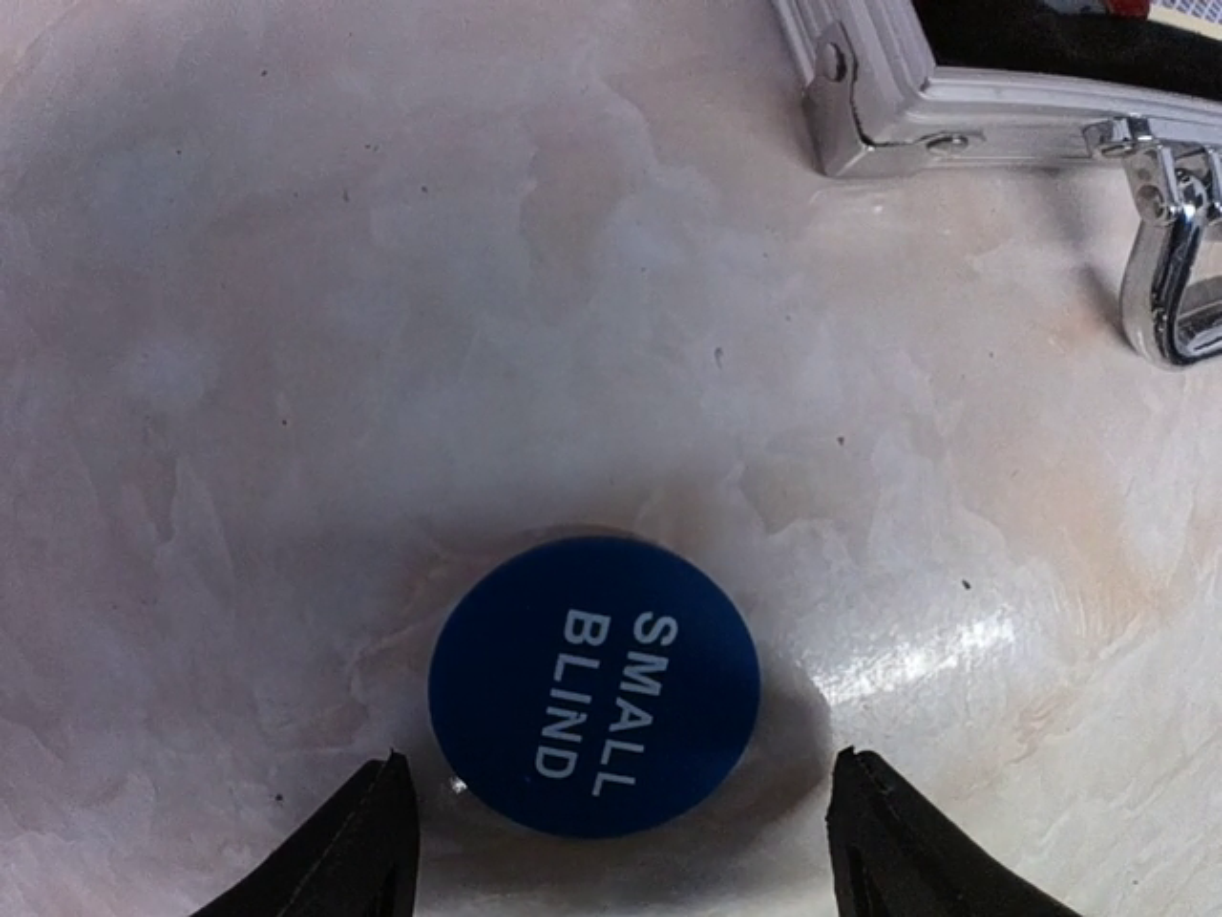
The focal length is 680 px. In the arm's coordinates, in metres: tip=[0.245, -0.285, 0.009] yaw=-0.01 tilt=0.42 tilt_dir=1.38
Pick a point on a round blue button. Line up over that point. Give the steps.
Round blue button: pixel (596, 669)
Where the gripper would land: (621, 792)
Offset right in the image ≈ -0.003 m
Offset up in the image ≈ 0.021 m
Image right, in the arm's axes = (cos(yaw), sin(yaw)) = (cos(-0.01), sin(-0.01)) = (1.000, -0.010)
Image up, in the arm's axes = (-sin(yaw), cos(yaw)) = (0.010, 1.000)
Move = offset right * image right + offset up * image up = -0.003 * (1.000, -0.010) + 0.021 * (0.010, 1.000) = (-0.003, 0.021) m
Target = tip + move = (0.245, -0.285) + (-0.003, 0.021) = (0.242, -0.264) m
Distance to move = sqrt((-0.003)^2 + 0.021^2) = 0.021 m
Lined up before moving (within 0.02 m)? 0.021 >= 0.02, so no
